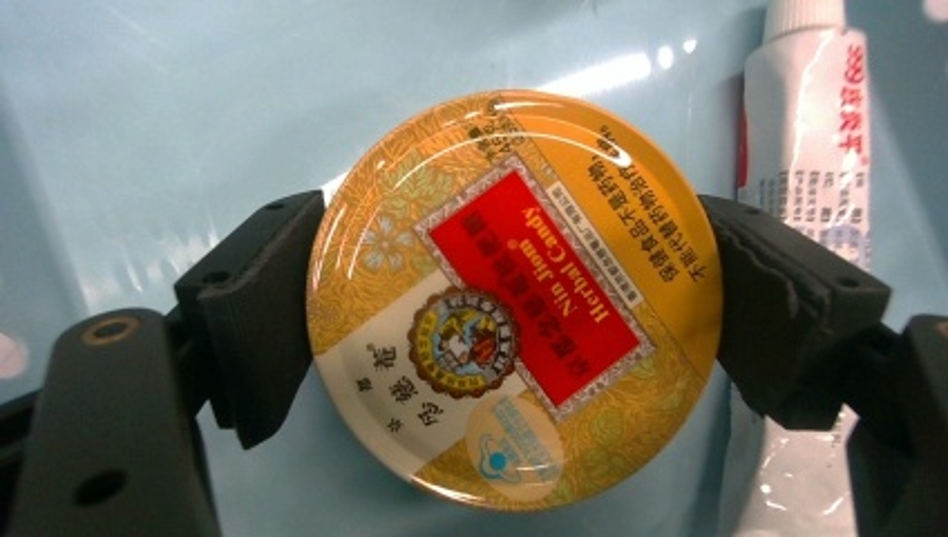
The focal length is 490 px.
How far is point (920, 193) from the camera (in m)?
0.117
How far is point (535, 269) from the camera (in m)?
0.073
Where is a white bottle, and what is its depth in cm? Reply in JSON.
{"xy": [803, 175], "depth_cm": 9.7}
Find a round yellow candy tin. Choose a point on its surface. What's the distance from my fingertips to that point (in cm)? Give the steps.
Where the fingertips would meet: pixel (495, 247), depth ≈ 10.8 cm
Round yellow candy tin: pixel (515, 289), depth ≈ 7.3 cm
Forward = object depth - fingertip depth = 7.3 - 10.8 = -3.5 cm
Right of the fingertips ≈ 0.1 cm
Down from the fingertips ≈ 0.8 cm
Distance = √(forward² + right² + down²) = √((-3.5)² + 0.1² + 0.8²) = 3.6 cm
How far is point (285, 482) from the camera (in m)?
0.106
